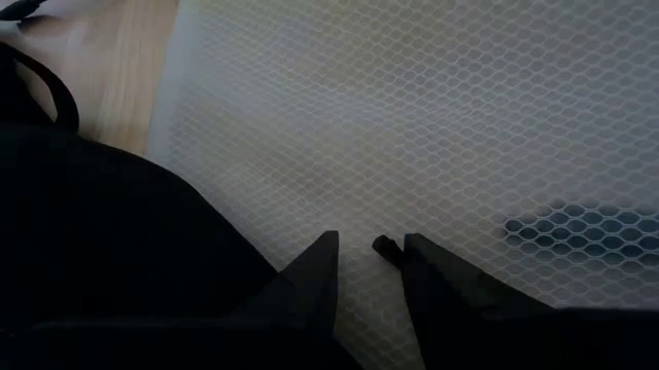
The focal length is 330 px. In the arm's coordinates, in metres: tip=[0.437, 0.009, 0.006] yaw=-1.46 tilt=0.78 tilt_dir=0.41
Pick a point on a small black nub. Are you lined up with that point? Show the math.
Small black nub: pixel (386, 247)
Where the gripper would land if lowered straight down: (364, 248)
Gap right in the picture ~ 0.007 m
Gap up in the picture ~ -0.001 m
Picture right, in the arm's axes = (cos(yaw), sin(yaw)) = (cos(-1.46), sin(-1.46)) = (0.111, -0.994)
Picture up, in the arm's axes = (-sin(yaw), cos(yaw)) = (0.994, 0.111)
Move = gap right * picture right + gap up * picture up = 0.007 * (0.111, -0.994) + (-0.001) * (0.994, 0.111) = (0.000, -0.007) m
Goal = tip + move = (0.437, 0.009) + (0.000, -0.007) = (0.437, 0.002) m
Length of the move = sqrt(0.000**2 + (-0.007)**2) = 0.007 m
Lined up (within 0.02 m)? 0.007 < 0.02, so yes
